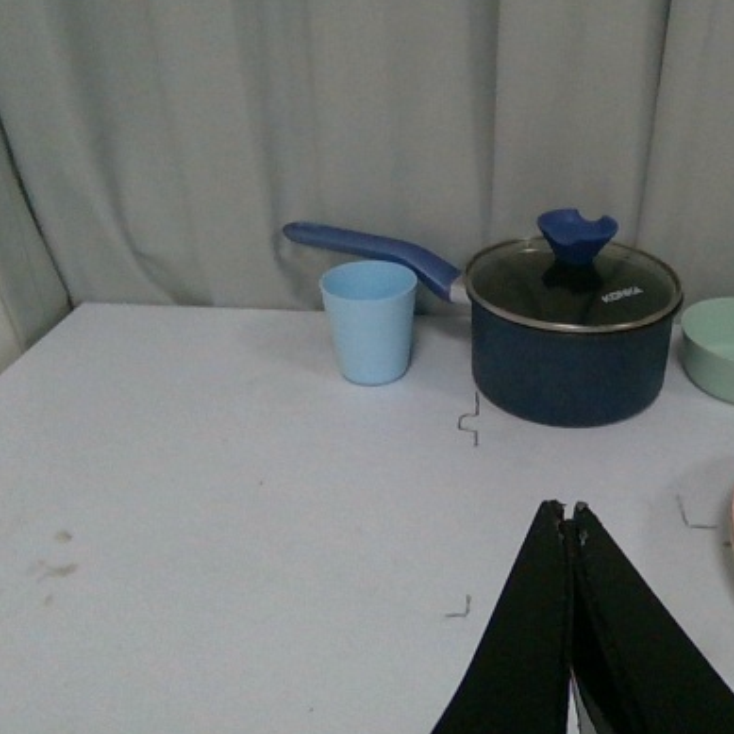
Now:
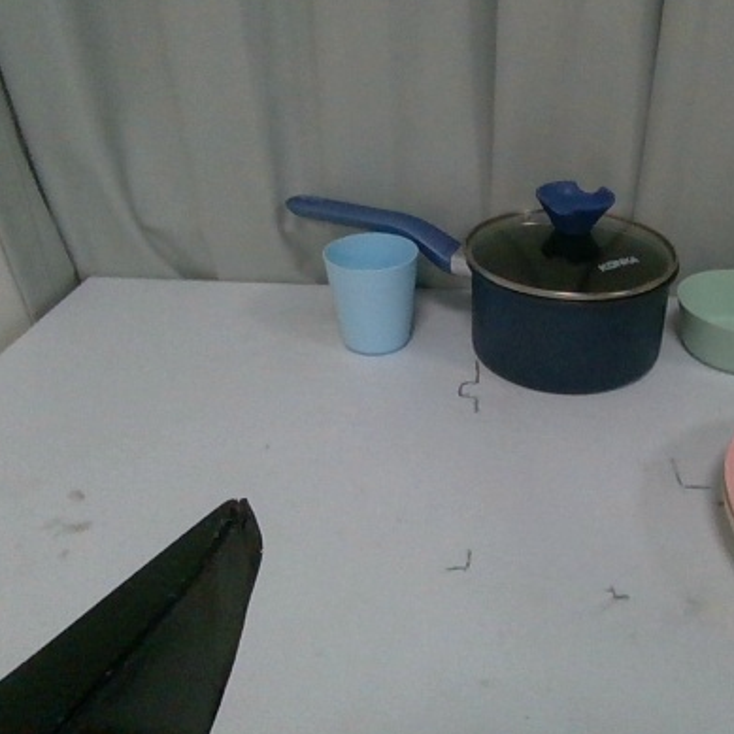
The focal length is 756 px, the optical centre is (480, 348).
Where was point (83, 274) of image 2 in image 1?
[76, 300]
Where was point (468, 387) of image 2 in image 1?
[468, 420]
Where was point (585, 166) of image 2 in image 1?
[587, 192]
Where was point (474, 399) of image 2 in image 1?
[474, 432]
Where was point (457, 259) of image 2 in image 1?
[456, 288]
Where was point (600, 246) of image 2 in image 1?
[603, 276]
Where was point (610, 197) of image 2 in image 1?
[613, 226]
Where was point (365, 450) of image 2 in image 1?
[361, 486]
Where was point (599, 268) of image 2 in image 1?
[602, 299]
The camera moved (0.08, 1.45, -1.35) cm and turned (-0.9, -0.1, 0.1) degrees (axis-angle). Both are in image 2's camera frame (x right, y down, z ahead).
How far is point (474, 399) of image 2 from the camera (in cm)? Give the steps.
Same point in image 1: (474, 432)
Lens distortion: small
Without the rotation = (474, 432) rotated by (0.9, 0.1, -0.1) degrees = (475, 420)
Disparity in y = 420 - 399 = 21 px
Pixels from centre = 420 - 348 = 72 px
Depth = (focal length × move down - pixels from centre × move ahead) / disparity = (756 × 1.45 - 72 × (-1.35)) / 21 = (1096.2 - (-97.2)) / 21 = 1193.4 / 21 = 56.8 cm
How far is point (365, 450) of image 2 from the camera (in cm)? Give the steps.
Same point in image 1: (361, 486)
Lens distortion: small
Without the rotation = (361, 486) rotated by (0.9, 0.1, -0.1) degrees = (363, 474)
Disparity in y = 474 - 450 = 24 px
Pixels from centre = 474 - 348 = 126 px
Depth = (focal length × move down - pixels from centre × move ahead) / disparity = (756 × 1.45 - 126 × (-1.35)) / 24 = (1096.2 - (-170.1)) / 24 = 1266.3 / 24 = 52.8 cm
